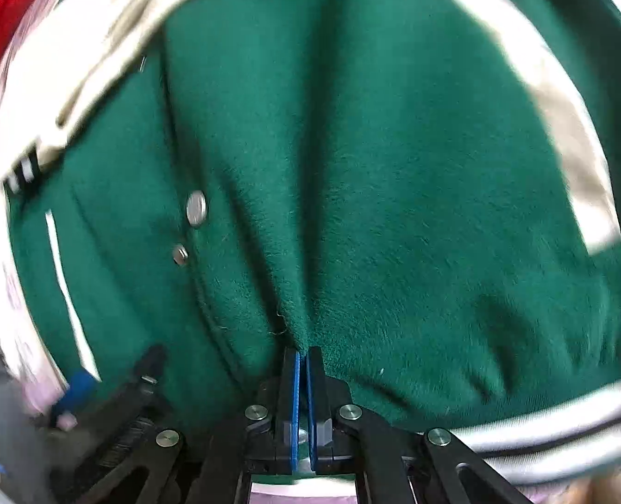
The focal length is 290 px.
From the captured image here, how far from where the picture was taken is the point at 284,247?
0.368 feet

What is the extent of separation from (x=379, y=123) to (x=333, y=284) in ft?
0.230

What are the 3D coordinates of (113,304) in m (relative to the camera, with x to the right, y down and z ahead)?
(-0.128, 0.031, 0.149)

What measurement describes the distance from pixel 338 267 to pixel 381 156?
49 mm

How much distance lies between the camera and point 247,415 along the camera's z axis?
0.070m

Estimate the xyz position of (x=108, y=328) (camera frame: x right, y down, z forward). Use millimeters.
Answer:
(-136, 48, 150)

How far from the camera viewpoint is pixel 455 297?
0.107 meters

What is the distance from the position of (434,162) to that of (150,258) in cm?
15.3

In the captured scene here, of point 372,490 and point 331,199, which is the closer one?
point 372,490

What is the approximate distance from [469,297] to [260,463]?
0.101 meters

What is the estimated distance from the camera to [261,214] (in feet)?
0.366

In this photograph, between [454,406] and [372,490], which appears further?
[454,406]

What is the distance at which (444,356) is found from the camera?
10.8cm

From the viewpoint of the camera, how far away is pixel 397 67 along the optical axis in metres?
0.104

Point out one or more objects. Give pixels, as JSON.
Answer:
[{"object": "striped hem", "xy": [557, 436]}]

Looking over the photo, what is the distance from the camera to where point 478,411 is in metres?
0.103

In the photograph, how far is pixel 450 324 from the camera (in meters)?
0.108
